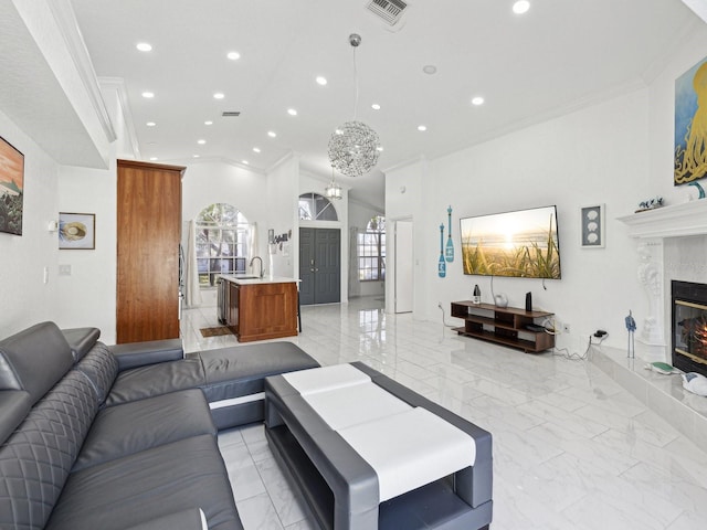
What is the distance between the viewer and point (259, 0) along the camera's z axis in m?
3.27

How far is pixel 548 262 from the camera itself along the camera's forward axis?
4.62m

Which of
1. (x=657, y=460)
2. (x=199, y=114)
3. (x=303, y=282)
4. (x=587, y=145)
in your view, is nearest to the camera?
(x=657, y=460)

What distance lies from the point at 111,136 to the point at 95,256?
4.42 ft

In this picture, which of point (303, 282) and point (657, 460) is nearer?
point (657, 460)

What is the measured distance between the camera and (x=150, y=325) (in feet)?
13.9

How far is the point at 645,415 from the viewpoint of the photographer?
2.73 metres

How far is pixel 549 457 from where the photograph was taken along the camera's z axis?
2.18 meters

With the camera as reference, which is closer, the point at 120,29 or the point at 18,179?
the point at 18,179

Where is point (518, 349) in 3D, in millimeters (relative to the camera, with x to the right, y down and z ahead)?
(2213, 1132, 4652)

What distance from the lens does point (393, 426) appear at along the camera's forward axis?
1.67 m

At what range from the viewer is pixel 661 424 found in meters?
2.59

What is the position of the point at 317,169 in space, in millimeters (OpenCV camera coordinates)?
(-927, -2466, 8961)

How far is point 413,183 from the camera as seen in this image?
709 centimetres

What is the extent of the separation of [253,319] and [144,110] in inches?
143

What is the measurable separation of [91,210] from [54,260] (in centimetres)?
69

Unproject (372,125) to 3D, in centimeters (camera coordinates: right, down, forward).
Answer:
(32, -233, 579)

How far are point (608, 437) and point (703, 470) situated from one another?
1.54 feet

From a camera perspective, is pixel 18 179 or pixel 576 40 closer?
pixel 18 179

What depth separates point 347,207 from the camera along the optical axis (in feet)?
32.5

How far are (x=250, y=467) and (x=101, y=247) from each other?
10.7 feet

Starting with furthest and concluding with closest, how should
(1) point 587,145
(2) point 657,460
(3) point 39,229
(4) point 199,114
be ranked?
1. (4) point 199,114
2. (1) point 587,145
3. (3) point 39,229
4. (2) point 657,460

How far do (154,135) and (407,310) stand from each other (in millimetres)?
6340
